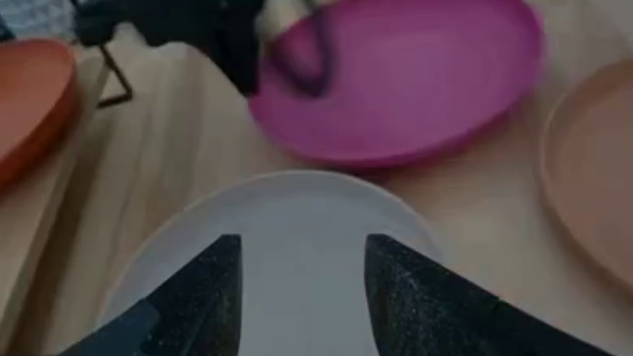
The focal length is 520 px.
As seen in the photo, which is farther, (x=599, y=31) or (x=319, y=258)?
(x=599, y=31)

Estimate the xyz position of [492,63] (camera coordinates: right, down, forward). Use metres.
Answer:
(0.117, -0.077, 0.362)

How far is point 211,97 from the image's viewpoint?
1.399 feet

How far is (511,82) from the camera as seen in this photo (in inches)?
13.25

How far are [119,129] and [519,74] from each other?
303mm

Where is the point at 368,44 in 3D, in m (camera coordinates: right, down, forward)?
(0.040, -0.106, 0.417)

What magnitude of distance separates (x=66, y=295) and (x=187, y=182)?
0.107m

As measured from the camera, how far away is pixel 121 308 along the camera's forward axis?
0.288m

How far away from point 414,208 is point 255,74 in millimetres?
140

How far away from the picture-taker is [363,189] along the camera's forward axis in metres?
0.312

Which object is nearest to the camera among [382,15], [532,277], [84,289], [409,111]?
[532,277]

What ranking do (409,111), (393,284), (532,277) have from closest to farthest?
(393,284) → (532,277) → (409,111)

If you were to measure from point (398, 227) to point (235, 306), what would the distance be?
0.212m

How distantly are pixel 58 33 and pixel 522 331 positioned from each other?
1.991 feet

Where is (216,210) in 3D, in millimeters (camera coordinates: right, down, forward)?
(-64, 20, 328)

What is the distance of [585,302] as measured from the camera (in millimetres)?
246

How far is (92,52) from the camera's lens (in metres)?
0.431

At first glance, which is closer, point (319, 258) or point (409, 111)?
point (319, 258)

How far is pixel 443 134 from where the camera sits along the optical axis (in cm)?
32.9

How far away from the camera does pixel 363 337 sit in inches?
9.96

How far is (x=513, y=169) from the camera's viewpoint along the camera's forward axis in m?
0.308

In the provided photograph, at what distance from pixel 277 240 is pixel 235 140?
4.09 inches

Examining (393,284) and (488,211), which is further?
(488,211)
